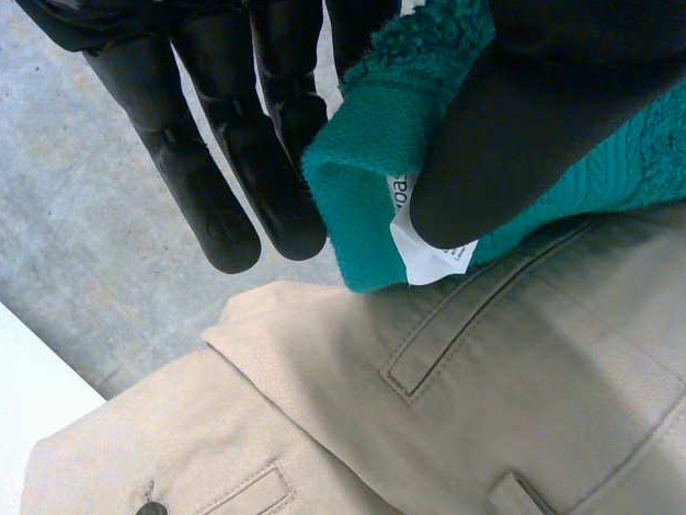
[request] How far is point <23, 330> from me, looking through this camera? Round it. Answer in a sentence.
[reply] Its depth is about 0.55 m.
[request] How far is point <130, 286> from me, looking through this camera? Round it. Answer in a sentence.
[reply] Its depth is about 0.58 m.
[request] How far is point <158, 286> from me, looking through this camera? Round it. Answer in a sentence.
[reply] Its depth is about 0.59 m.
